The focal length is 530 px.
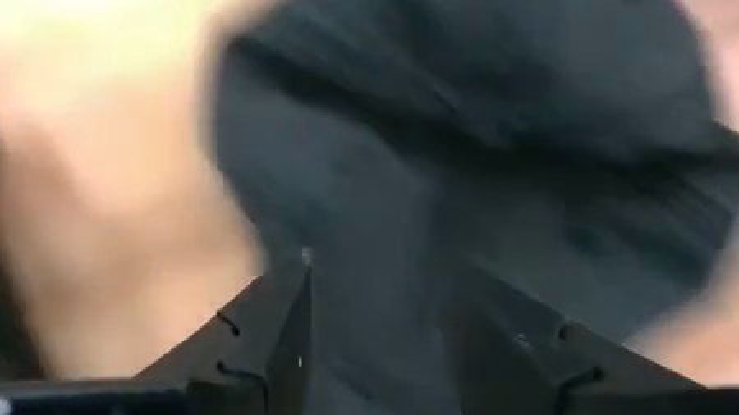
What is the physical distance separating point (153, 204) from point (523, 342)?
184 millimetres

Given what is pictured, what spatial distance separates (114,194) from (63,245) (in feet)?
0.097

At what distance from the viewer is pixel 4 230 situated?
0.208 meters

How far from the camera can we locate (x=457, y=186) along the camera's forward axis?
0.777ft

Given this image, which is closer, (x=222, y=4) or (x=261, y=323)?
(x=261, y=323)

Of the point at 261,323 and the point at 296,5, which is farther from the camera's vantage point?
the point at 296,5

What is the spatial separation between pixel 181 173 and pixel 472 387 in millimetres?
168

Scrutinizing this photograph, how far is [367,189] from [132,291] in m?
0.107

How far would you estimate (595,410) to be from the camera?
0.058 metres

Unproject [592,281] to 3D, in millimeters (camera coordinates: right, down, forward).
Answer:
(97, 32, 242)

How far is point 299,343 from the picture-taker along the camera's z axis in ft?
0.276

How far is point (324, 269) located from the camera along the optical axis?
220 mm

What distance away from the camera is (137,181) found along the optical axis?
0.711 feet

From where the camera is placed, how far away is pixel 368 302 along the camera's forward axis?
0.729 feet

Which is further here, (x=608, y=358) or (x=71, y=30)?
(x=71, y=30)

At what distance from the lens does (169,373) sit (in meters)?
0.059

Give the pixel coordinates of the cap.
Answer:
(509, 95)

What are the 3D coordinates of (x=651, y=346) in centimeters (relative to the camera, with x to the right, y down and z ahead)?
(12.9, 6.4, 25.5)
